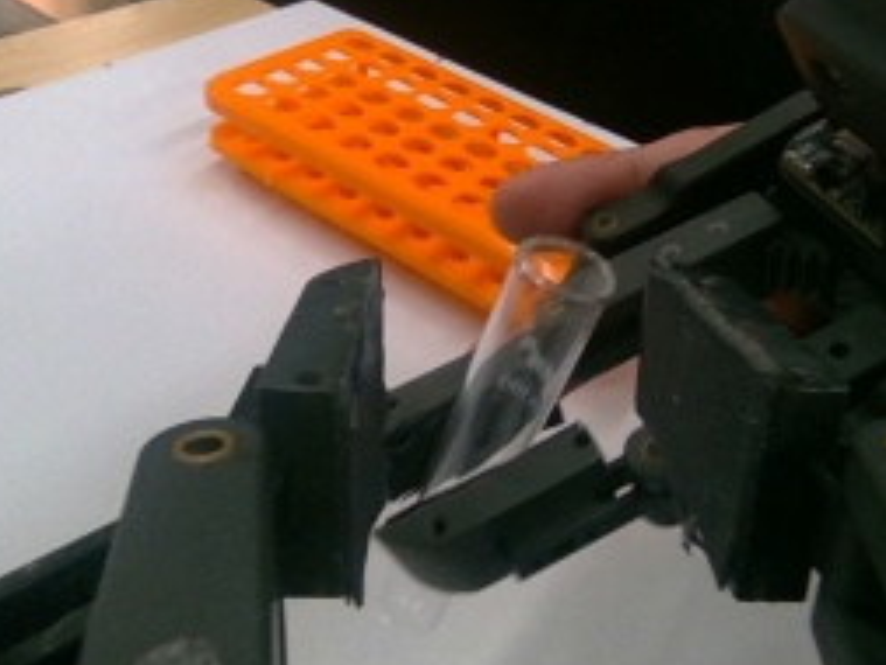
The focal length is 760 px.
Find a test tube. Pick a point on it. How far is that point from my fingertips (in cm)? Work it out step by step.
Where the fingertips would meet: pixel (504, 325), depth ≈ 11.2 cm
Test tube: pixel (558, 281), depth ≈ 10.7 cm
Forward = object depth - fingertip depth = 10.7 - 11.2 = -0.5 cm
Right of the fingertips ≈ 0.7 cm
Down from the fingertips ≈ -0.6 cm
Straight-line distance = √(forward² + right² + down²) = √((-0.5)² + 0.7² + (-0.6)²) = 1.0 cm
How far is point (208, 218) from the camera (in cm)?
37.5
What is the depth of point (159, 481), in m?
0.068
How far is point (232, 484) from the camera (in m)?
0.067
